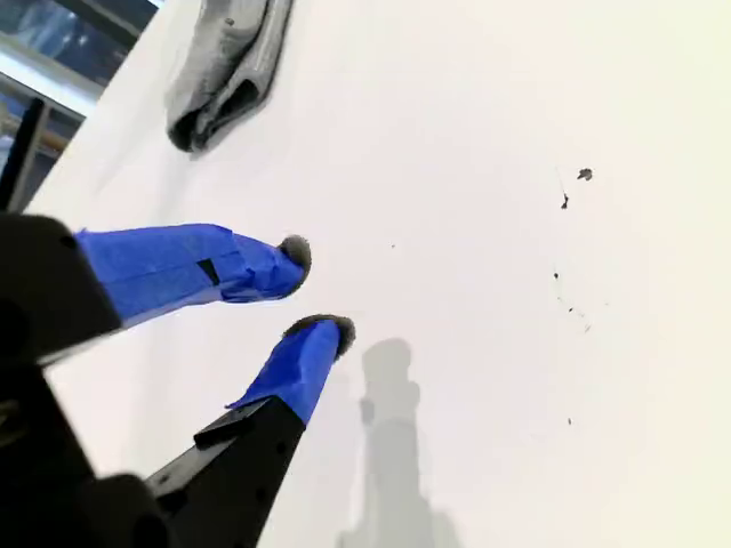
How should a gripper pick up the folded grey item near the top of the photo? Pinch it gently across its folded layers and lift slowly so it doesn't come unfolded.
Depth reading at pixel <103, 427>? About 30.3 cm
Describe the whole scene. A dark gripper with blue tape on its two fingers reaches in from the left over a white surface. A folded grey item lies near the top, and a few small dark marks are scattered on the right. A soft grey shadow falls on the surface near the bottom.
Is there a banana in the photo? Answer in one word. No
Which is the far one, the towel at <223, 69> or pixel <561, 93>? The towel at <223, 69>
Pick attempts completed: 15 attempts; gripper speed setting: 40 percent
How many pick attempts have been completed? 15 attempts have been completed.
